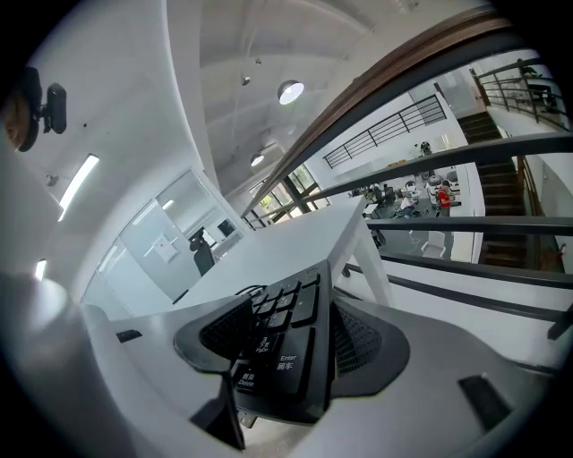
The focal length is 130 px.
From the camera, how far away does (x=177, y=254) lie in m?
2.079

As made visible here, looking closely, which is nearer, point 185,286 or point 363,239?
point 363,239

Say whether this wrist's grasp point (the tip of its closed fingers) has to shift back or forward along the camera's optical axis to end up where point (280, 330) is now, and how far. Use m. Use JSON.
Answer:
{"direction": "back", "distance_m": 0.023}

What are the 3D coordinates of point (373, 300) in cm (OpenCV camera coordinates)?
(52.6, 41.5, 68.4)

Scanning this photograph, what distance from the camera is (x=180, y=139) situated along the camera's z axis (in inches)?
75.33

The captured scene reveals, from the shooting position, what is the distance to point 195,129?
119.6cm

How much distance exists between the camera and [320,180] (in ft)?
22.006

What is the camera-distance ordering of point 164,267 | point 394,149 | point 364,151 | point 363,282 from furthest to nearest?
point 364,151, point 394,149, point 164,267, point 363,282

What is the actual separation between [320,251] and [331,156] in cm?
755.0

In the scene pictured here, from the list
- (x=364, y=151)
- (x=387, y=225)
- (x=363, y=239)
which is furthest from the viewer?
(x=364, y=151)

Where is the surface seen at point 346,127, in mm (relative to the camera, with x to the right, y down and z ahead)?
(166, -291, 305)

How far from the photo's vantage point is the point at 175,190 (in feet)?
7.139

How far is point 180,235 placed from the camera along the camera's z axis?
6.900 ft

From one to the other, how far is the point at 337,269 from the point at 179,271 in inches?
113.60

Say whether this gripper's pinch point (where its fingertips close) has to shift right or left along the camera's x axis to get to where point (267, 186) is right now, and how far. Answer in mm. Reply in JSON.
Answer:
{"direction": "left", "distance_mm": 127}

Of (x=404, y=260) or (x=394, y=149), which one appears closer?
(x=404, y=260)

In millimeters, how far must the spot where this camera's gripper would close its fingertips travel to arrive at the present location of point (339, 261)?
148

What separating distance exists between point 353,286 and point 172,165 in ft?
10.798

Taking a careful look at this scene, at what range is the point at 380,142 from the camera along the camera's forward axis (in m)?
4.121

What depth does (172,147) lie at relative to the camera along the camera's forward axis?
1888 mm

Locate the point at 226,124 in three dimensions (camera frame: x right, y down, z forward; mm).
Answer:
(-1564, -2763, 2782)

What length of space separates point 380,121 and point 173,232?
7007mm

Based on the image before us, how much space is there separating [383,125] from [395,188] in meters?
2.635

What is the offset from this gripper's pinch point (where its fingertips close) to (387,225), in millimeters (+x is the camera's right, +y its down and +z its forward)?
(347, -72, 290)

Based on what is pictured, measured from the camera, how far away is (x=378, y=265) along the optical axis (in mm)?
319

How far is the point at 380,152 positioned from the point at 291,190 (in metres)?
5.934

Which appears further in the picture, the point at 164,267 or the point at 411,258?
the point at 164,267
